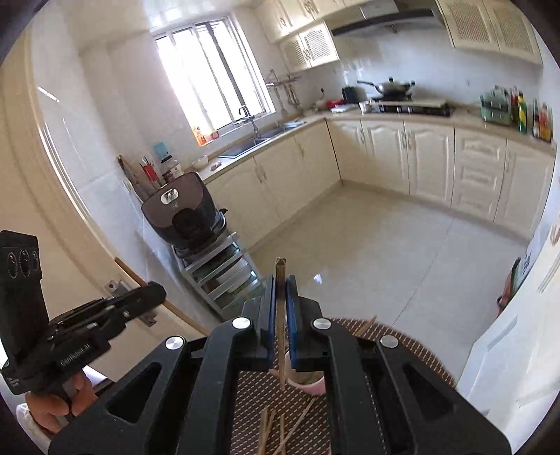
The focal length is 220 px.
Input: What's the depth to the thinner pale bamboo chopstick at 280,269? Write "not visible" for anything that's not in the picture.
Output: 11 cm
